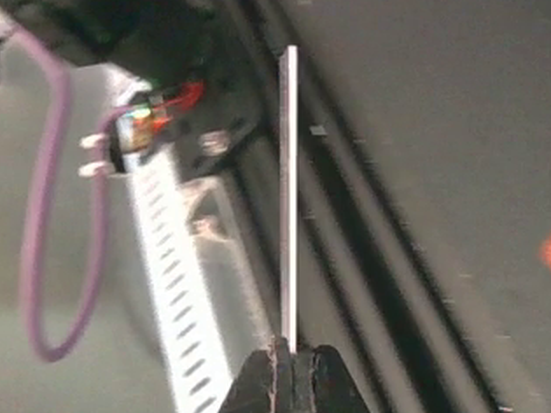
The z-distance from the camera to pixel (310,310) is 13.0 in.
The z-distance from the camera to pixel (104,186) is 19.2 in.
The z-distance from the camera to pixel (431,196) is 12.1 in.
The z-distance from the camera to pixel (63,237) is 20.2 in.
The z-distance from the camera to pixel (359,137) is 13.7 in.
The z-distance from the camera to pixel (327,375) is 3.3 in.
